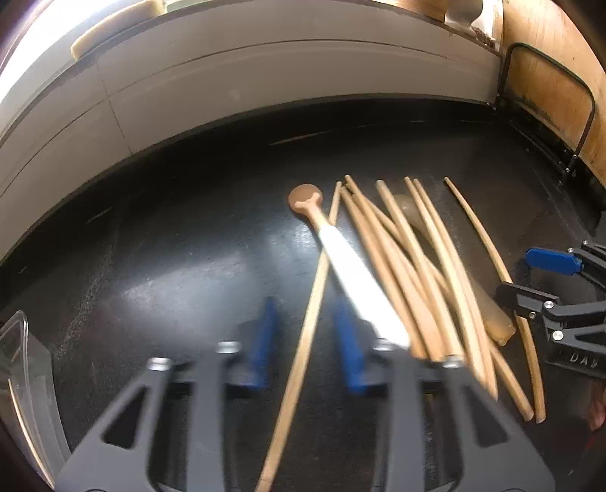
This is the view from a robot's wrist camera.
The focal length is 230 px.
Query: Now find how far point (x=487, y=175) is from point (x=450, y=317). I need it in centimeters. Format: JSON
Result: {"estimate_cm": 21.8}
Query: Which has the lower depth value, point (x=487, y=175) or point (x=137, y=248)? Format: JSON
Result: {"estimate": "point (x=137, y=248)"}
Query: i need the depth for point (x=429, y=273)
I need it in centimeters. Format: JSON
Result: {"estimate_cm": 12.7}
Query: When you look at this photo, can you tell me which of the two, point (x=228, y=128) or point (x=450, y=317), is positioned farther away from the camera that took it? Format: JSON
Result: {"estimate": "point (x=228, y=128)"}
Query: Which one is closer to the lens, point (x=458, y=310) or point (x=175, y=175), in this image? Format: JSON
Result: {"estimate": "point (x=458, y=310)"}
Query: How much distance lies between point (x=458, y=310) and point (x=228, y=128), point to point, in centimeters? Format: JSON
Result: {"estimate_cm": 25.3}
